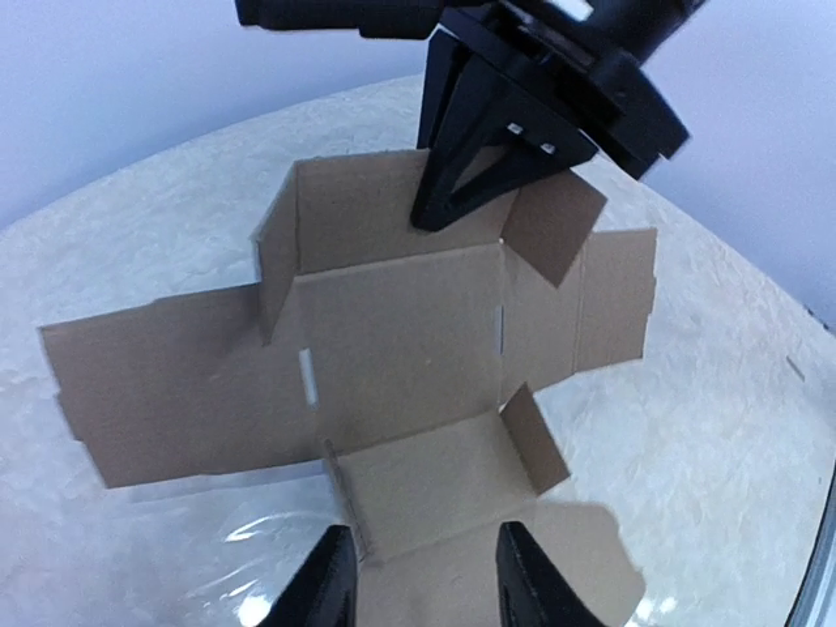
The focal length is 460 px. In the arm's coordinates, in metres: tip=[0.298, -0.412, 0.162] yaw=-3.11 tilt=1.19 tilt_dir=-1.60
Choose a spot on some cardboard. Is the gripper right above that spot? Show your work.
Cardboard: pixel (379, 345)
Going straight down, the gripper lands at: (386, 606)
Offset right in the image ≈ -0.010 m
Offset up in the image ≈ 0.111 m
Image right, in the arm's axes = (cos(yaw), sin(yaw)) = (cos(-3.11), sin(-3.11)) = (-1.000, -0.032)
Image up, in the arm's axes = (-sin(yaw), cos(yaw)) = (0.032, -1.000)
Move = offset right · image right + offset up · image up = -0.010 · (-1.000, -0.032) + 0.111 · (0.032, -1.000) = (0.014, -0.111) m
Goal = tip + move = (0.298, -0.412) + (0.014, -0.111) = (0.312, -0.523) m
Length of the move = √(0.014² + (-0.111)²) = 0.112 m
Lined up (within 0.02 m)? 0.112 ≥ 0.02, so no
